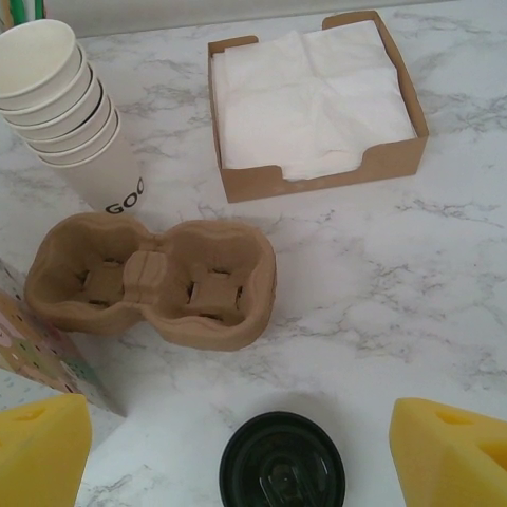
Query: Find how much the napkin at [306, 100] is above or below the end effector axis, per the wrist camera. Round it.
Result: Around 3 centimetres up, I think.
Query: How far forward is the napkin, measured from the fingertips along where the gripper points? Round it.
Result: Roughly 41 centimetres.
Query: Is the napkin positioned to the left or right of the gripper in this frame?
Result: Right.
